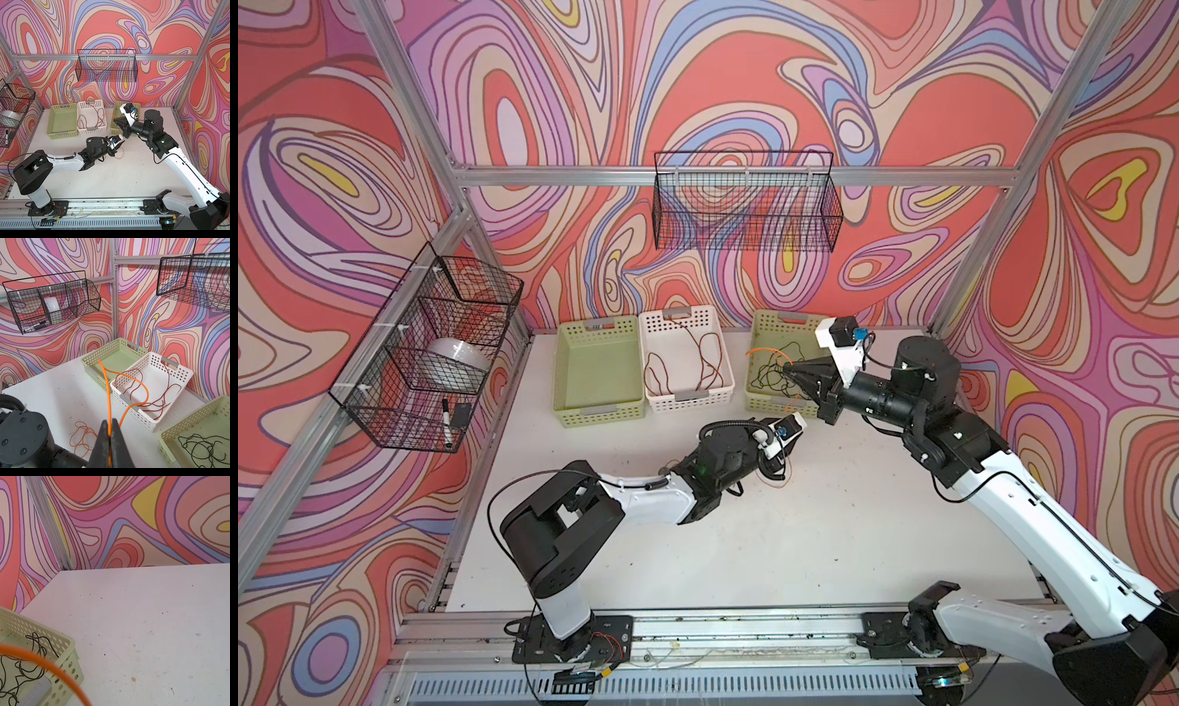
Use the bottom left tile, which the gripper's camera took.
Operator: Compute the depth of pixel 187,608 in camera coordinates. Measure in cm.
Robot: 40.8 cm
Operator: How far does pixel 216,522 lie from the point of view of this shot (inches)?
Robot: 20.4 in
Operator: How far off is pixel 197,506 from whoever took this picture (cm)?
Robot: 51.3 cm
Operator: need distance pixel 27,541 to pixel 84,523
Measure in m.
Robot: 0.188 m
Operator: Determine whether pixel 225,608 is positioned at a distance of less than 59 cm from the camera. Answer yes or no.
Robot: yes
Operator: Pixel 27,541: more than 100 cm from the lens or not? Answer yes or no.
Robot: no
